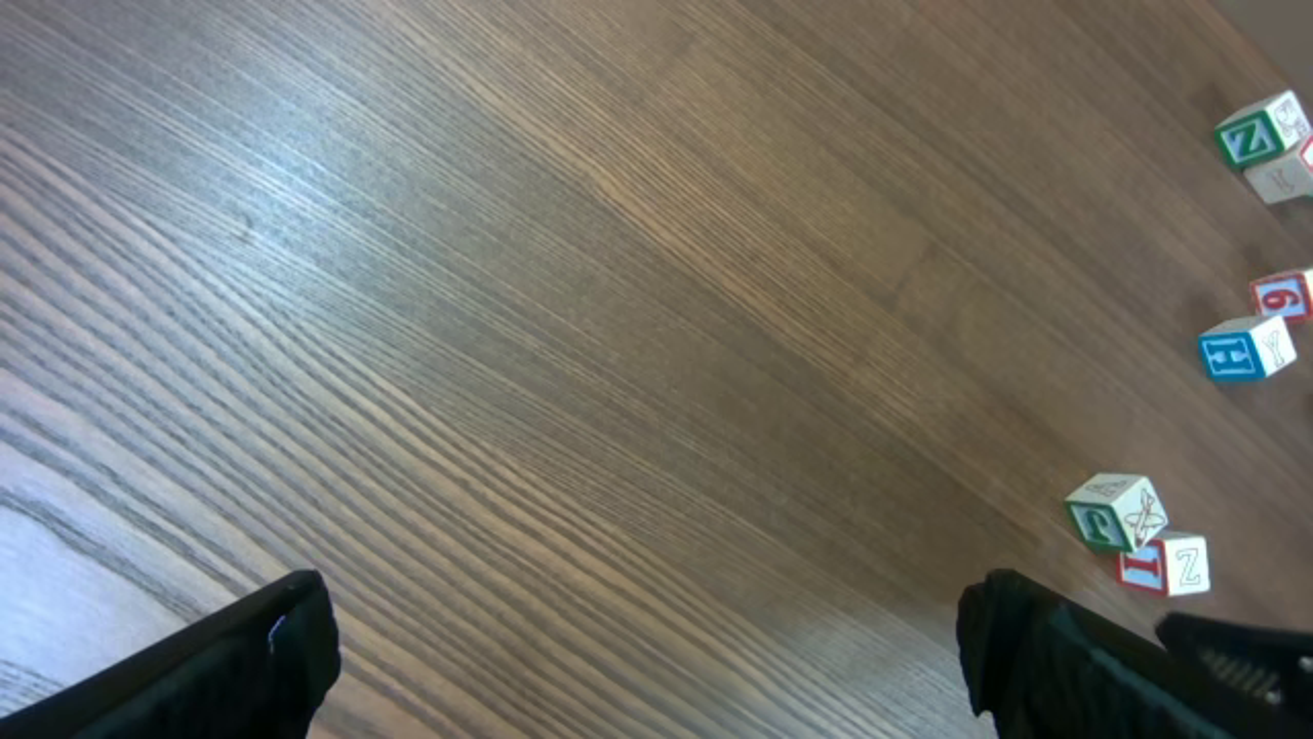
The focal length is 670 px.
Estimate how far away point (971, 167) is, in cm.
37.5
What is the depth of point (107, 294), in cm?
25.0
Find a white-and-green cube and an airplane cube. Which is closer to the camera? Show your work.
White-and-green cube: pixel (1264, 130), depth ≈ 41.4 cm
Airplane cube: pixel (1115, 506), depth ≈ 34.3 cm
Depths: 34.3 < 41.4
Closer to the camera: airplane cube
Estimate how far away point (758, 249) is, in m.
0.33
